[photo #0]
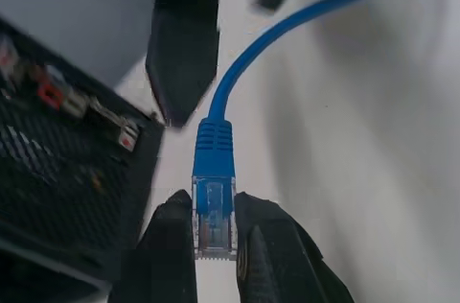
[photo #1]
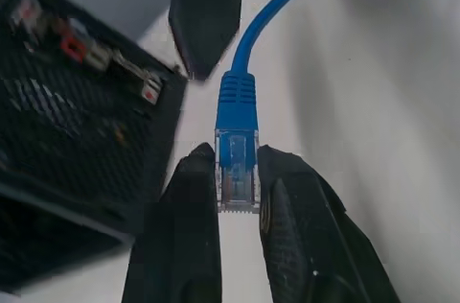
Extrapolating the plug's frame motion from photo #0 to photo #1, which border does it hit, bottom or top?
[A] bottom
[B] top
B

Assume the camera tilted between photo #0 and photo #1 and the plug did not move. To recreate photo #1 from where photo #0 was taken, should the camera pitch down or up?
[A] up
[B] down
B

